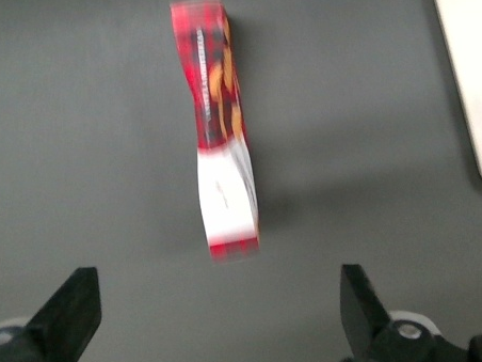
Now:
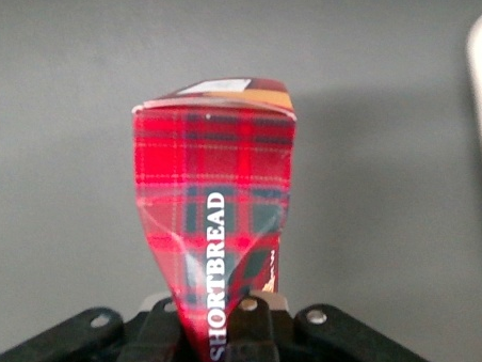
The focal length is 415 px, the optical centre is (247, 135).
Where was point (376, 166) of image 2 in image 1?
[365, 96]
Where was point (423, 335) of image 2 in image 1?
[421, 246]
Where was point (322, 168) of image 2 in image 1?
[319, 102]
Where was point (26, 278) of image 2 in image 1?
[62, 229]
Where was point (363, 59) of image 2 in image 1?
[344, 3]
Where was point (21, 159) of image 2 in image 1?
[52, 119]
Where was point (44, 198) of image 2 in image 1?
[74, 152]
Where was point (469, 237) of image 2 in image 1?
[451, 152]
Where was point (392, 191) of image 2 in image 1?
[381, 117]
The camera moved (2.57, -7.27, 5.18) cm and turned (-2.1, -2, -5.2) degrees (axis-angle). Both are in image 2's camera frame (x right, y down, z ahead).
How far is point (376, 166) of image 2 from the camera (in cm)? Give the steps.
Same point in image 1: (365, 96)
Lens distortion: small
With the camera's turn undone = (365, 96) rotated by (2.1, 2, 5.2) degrees = (385, 92)
Disparity in y = 92 − 166 = -74 px
Pixels from centre = 92 − 135 = -43 px
Depth = (focal length × move down − pixels from centre × move ahead) / disparity = (415 × (-7.27) − (-43) × 5.18) / (-74) = (-3017.05 − (-222.74)) / (-74) = -2794.31 / (-74) = 37.8 cm
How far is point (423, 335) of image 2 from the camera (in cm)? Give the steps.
Same point in image 1: (421, 246)
Lens distortion: small
With the camera's turn undone = (421, 246) rotated by (2.1, 2, 5.2) degrees = (426, 247)
Disparity in y = 247 − 335 = -88 px
Pixels from centre = 247 − 135 = 112 px
Depth = (focal length × move down − pixels from centre × move ahead) / disparity = (415 × (-7.27) − 112 × 5.18) / (-88) = (-3017.05 − 580.16) / (-88) = -3597.21 / (-88) = 40.9 cm
